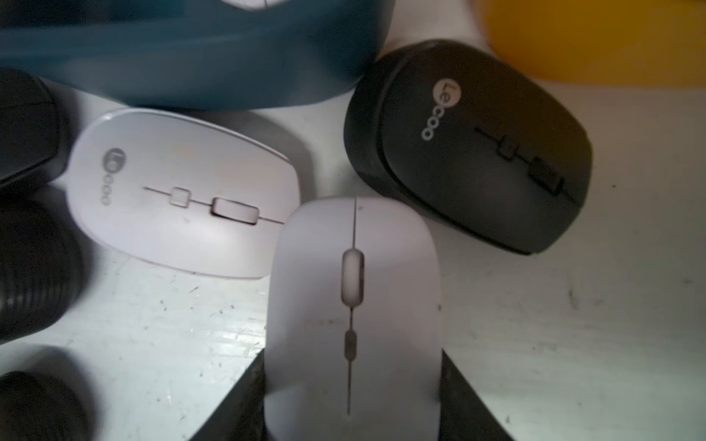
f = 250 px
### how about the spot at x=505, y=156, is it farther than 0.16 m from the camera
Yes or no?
No

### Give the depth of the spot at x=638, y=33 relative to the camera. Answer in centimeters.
I'd say 6.8 cm.

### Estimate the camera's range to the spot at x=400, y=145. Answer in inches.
Roughly 3.3 in.

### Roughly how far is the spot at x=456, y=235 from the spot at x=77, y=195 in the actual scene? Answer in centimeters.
Around 15.3 cm, point to point.

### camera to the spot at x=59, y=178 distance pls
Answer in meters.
0.125 m from the camera.

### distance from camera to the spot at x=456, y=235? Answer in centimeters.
11.3 cm or so.

